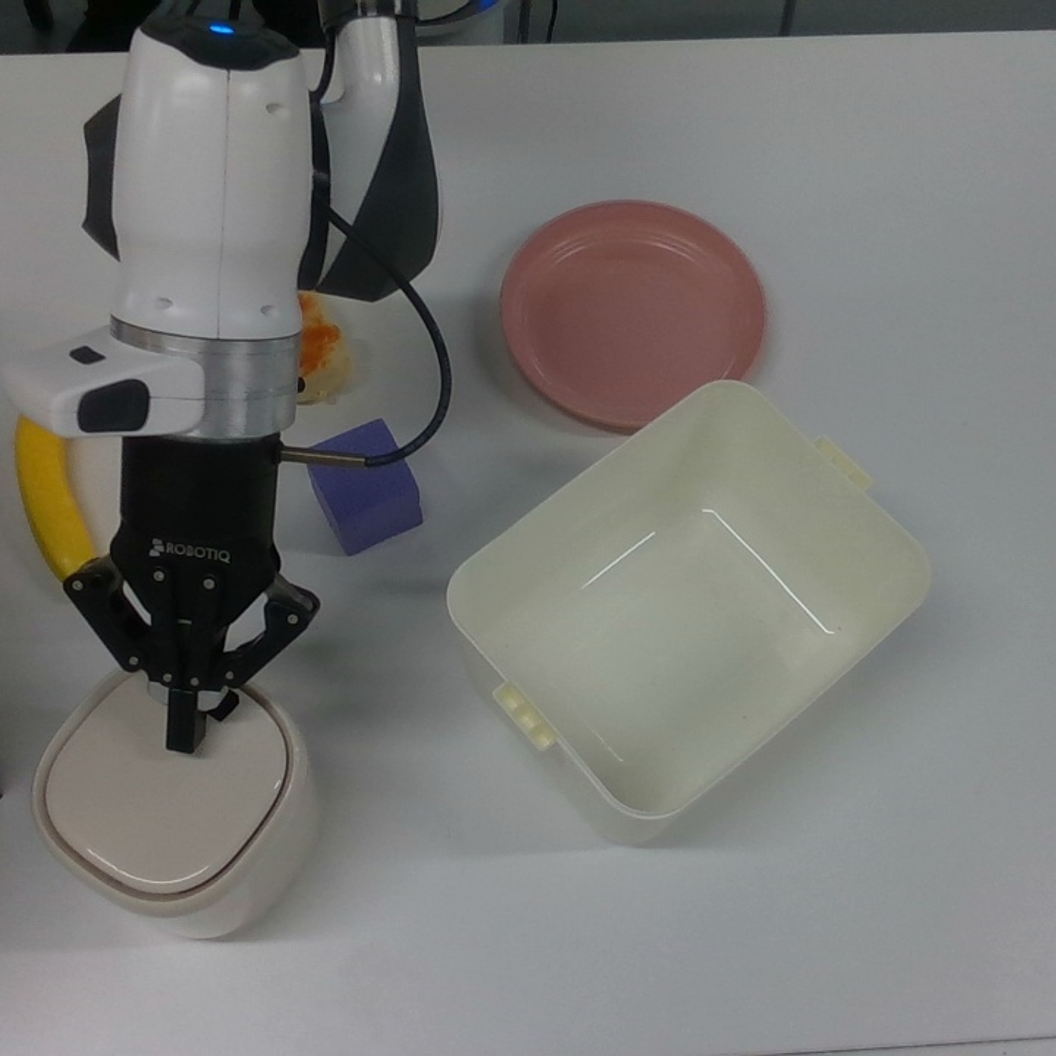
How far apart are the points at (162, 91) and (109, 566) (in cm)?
24.0
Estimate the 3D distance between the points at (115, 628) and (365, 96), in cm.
30.4
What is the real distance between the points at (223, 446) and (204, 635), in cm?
9.8
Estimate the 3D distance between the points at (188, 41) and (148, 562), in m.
0.249
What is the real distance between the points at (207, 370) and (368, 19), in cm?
21.7
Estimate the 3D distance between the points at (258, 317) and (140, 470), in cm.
9.5
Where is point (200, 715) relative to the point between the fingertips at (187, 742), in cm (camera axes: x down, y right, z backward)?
-1.7, 1.0, 1.4
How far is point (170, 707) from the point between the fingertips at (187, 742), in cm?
2.9
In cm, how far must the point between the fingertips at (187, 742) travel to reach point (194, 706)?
3.1
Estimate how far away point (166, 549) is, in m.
0.653
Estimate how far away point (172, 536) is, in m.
0.621
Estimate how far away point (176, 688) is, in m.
0.680
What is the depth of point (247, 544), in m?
0.651
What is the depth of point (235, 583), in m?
0.655
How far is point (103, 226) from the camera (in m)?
0.629
